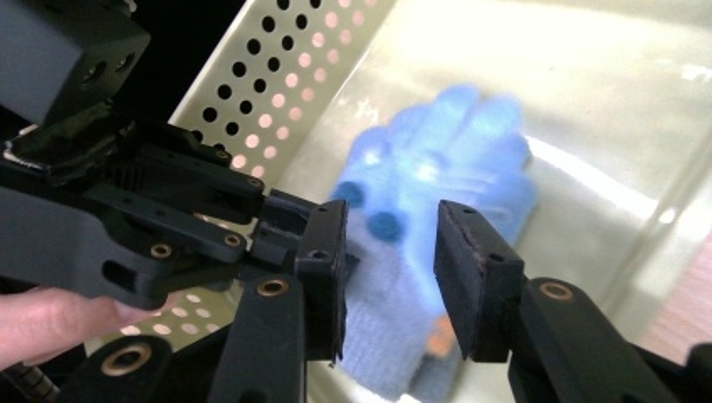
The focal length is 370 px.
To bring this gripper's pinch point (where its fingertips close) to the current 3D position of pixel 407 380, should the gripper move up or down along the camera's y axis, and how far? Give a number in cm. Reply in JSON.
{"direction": "down", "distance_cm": 6.1}

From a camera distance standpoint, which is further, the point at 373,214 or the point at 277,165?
the point at 277,165

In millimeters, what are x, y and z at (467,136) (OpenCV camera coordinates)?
(48, -28, 153)

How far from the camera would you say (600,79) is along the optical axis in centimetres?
16.6

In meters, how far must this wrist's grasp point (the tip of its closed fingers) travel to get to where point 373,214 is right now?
0.040

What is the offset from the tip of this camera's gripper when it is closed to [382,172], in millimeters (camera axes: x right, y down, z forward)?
(3, -21, 42)

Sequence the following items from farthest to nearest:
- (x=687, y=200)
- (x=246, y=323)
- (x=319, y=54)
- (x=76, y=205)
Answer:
1. (x=319, y=54)
2. (x=687, y=200)
3. (x=76, y=205)
4. (x=246, y=323)

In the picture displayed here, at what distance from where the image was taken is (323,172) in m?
0.239

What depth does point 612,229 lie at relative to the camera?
145mm

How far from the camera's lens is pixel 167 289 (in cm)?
10.4

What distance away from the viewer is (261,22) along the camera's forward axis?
198 millimetres

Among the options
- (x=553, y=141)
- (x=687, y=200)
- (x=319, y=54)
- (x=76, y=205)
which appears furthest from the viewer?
(x=319, y=54)

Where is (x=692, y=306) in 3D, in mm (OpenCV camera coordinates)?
(119, 37, 128)

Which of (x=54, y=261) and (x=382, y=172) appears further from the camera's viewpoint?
(x=382, y=172)

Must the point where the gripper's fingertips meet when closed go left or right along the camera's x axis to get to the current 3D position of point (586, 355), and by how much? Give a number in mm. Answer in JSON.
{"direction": "right", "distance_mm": 24}

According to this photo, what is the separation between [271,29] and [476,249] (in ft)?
0.608

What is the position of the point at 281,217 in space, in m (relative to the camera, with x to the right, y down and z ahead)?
(-0.031, 0.006, 0.155)

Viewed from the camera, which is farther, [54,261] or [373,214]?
[373,214]

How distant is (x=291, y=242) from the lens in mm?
130

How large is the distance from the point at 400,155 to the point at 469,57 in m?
0.094

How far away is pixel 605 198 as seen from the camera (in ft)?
0.491

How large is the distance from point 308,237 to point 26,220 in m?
0.078

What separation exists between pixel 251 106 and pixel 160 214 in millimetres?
118

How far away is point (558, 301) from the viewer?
0.209 ft

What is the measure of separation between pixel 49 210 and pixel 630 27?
23.3cm

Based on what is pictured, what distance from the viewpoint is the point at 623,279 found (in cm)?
13.9

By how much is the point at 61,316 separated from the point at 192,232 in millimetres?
47
